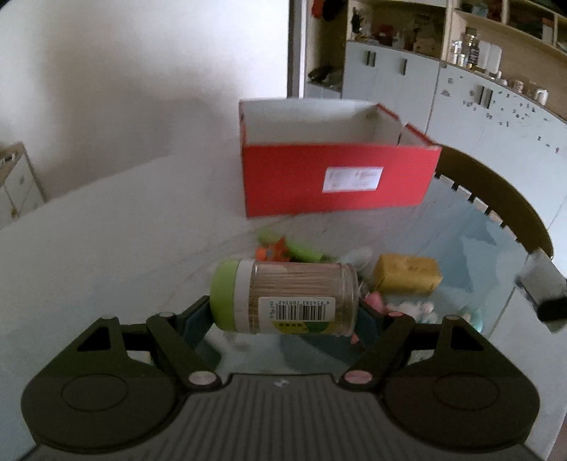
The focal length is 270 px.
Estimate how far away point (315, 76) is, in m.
2.582
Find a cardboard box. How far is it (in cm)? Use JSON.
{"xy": [398, 274], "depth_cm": 25.0}
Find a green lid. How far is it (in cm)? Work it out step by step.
Pixel: (225, 274)
Edges: (221, 329), (225, 260)
Apparent size = √((225 − 221)² + (329 − 260)²) = 69 px
True size ≈ 3.7 cm
Depth = focal length × true size / apparent size = 270 × 3.7 / 69 = 14.5 cm
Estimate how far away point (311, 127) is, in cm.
47.7
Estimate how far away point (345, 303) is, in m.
0.125
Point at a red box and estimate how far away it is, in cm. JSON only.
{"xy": [312, 156], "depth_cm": 29.5}
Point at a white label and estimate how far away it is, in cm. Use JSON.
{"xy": [339, 179], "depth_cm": 32.6}
